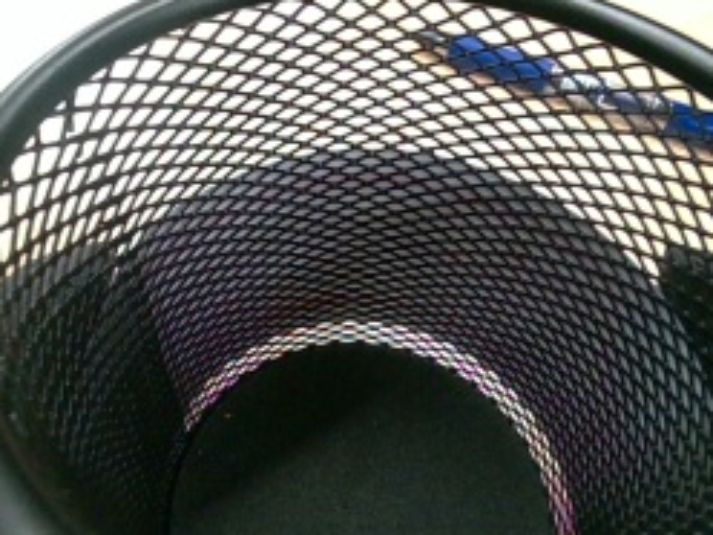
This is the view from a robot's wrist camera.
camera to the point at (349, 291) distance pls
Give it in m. 0.159 meters from the camera.
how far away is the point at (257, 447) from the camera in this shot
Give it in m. Its depth is about 0.143 meters.
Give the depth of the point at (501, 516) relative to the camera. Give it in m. Somewhere near 0.134 meters.
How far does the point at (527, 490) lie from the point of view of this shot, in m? 0.139 meters, roughly.
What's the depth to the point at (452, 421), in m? About 0.150 meters from the camera.
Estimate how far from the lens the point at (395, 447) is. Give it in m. The depth is 0.144 meters.
